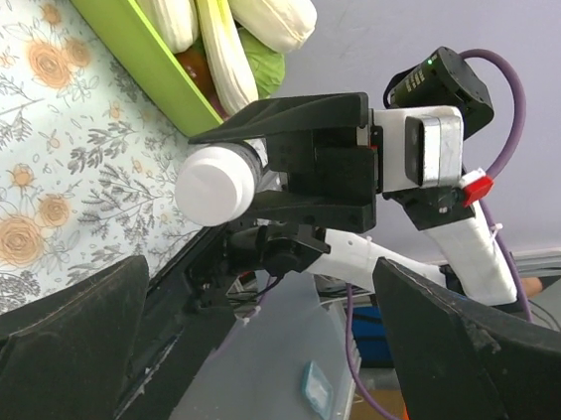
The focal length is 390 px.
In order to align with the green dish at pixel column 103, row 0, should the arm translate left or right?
left
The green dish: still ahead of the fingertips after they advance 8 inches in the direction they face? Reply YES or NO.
YES
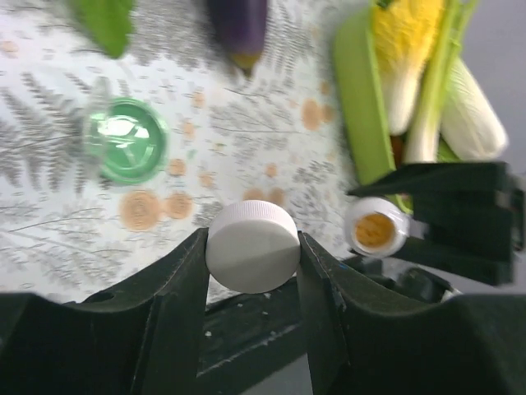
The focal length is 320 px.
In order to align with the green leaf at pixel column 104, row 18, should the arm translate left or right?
left
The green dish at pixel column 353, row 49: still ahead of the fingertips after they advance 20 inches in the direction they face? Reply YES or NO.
NO
